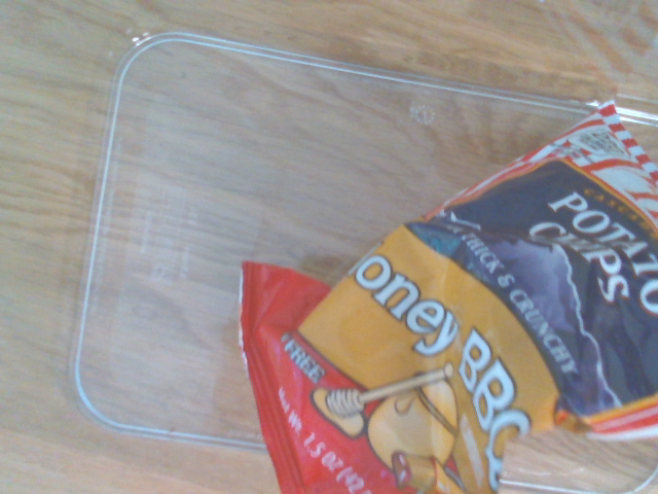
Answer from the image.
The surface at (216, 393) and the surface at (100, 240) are 7.5 cm apart.
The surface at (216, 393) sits 24.5 cm from the camera.
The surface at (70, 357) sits 24.2 cm from the camera.
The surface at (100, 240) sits 24.3 cm from the camera.
